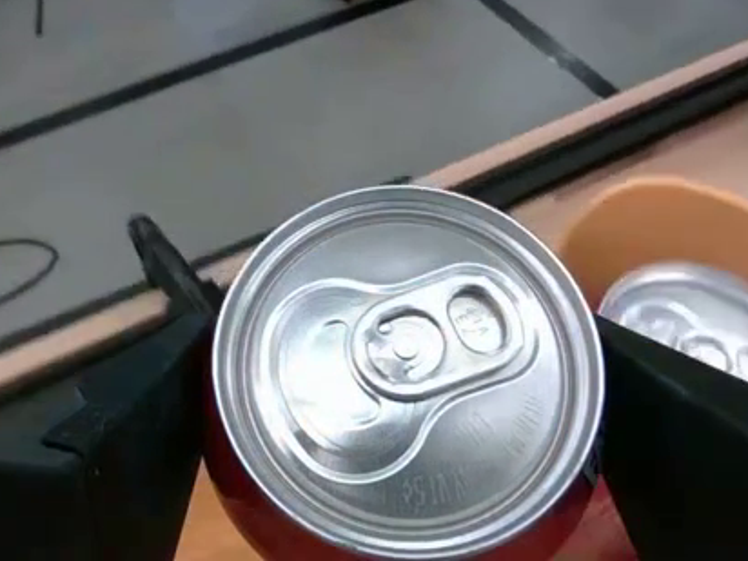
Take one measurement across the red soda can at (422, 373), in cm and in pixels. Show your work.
Real size ≈ 5.4 cm
Endpoints: (211, 373), (603, 373)
Size in the image = 603 - 211 = 392 px
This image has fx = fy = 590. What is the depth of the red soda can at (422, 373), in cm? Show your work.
Distance from the camera = focal length * real size / size in the image = 590 * 5.4 / 392 = 8.1 cm
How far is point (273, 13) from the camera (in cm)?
208.3
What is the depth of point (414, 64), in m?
1.89
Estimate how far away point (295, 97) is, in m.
1.81
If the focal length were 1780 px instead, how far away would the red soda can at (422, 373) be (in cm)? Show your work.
Distance from the camera = focal length * real size / size in the image = 1780 * 5.4 / 392 = 24.5 cm
